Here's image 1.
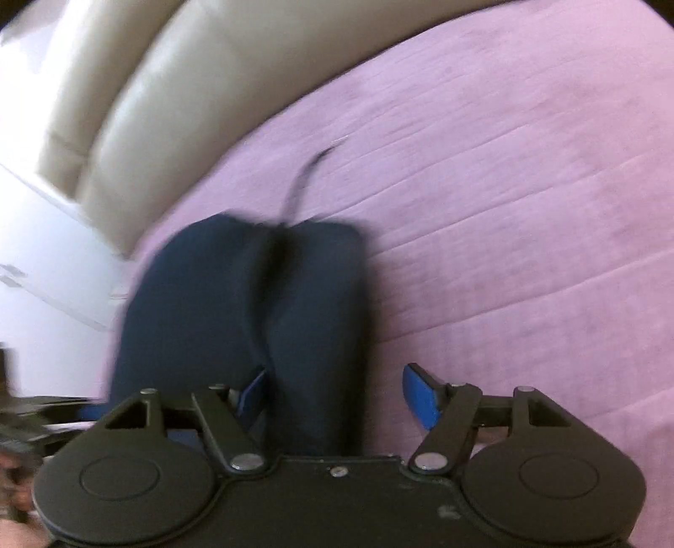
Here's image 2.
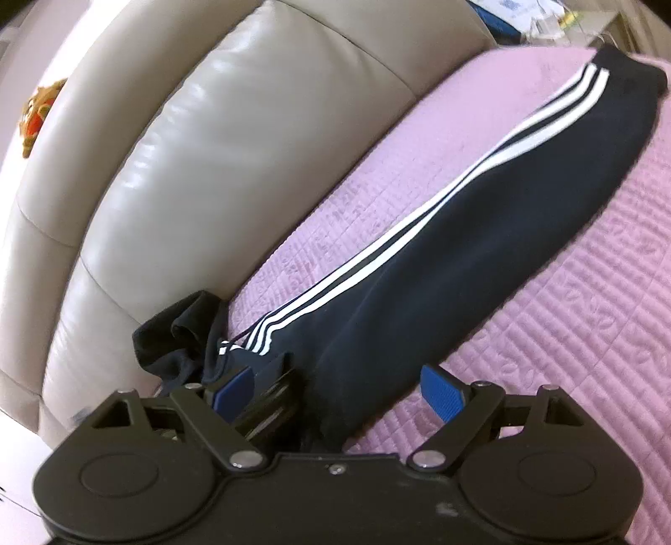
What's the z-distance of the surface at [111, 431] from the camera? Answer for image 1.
5.4 cm.

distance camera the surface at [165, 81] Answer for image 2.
Roughly 38.3 cm.

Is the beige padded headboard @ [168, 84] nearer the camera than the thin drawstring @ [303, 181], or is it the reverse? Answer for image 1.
The thin drawstring is closer to the camera.

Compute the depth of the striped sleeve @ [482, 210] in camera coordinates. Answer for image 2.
Around 22.4 cm.

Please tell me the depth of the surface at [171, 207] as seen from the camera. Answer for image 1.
Its depth is about 80.8 cm.

